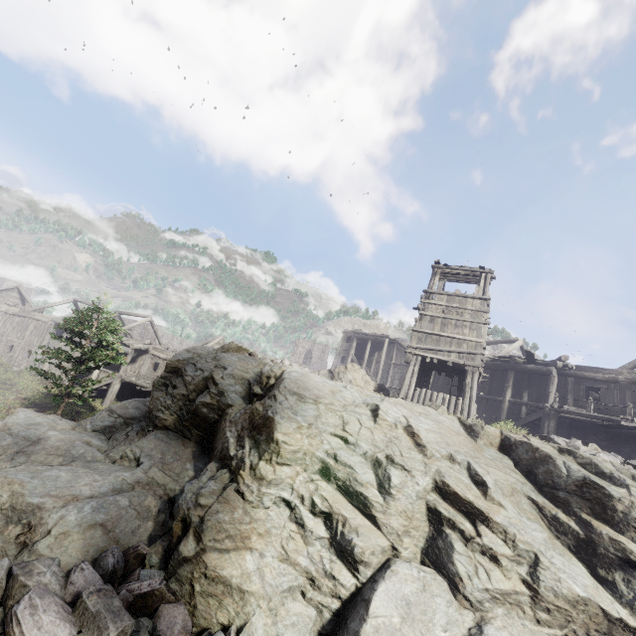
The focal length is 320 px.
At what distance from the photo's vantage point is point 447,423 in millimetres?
10422

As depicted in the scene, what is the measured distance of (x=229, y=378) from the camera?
42.3 feet

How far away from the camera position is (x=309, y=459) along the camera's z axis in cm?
852

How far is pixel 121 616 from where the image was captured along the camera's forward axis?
5.46 meters

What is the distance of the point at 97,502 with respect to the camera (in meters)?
8.52

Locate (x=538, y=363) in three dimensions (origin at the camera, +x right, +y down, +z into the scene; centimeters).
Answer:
(1388, 285, 2005)

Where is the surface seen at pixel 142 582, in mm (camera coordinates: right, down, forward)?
(-3443, 5199, 6242)

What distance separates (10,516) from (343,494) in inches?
310

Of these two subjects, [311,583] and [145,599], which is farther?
[311,583]

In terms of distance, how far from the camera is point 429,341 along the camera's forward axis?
17250 millimetres

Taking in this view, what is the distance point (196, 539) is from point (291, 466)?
8.56ft

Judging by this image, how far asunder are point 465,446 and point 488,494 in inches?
67.8

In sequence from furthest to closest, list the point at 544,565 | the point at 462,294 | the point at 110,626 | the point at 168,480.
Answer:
the point at 462,294 > the point at 168,480 > the point at 544,565 > the point at 110,626

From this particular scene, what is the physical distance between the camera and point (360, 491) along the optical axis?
25.6 feet

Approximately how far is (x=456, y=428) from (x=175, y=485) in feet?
30.6

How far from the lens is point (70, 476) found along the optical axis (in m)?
9.09

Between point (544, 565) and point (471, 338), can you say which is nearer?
point (544, 565)

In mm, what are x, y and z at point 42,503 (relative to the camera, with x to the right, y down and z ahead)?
(-6795, 4567, 7836)

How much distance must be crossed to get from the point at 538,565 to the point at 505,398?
48.0ft

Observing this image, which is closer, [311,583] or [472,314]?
[311,583]

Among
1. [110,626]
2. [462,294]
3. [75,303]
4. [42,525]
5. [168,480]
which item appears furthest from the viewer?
[75,303]

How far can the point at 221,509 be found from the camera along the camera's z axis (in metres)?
7.57

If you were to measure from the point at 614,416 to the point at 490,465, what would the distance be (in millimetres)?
12021
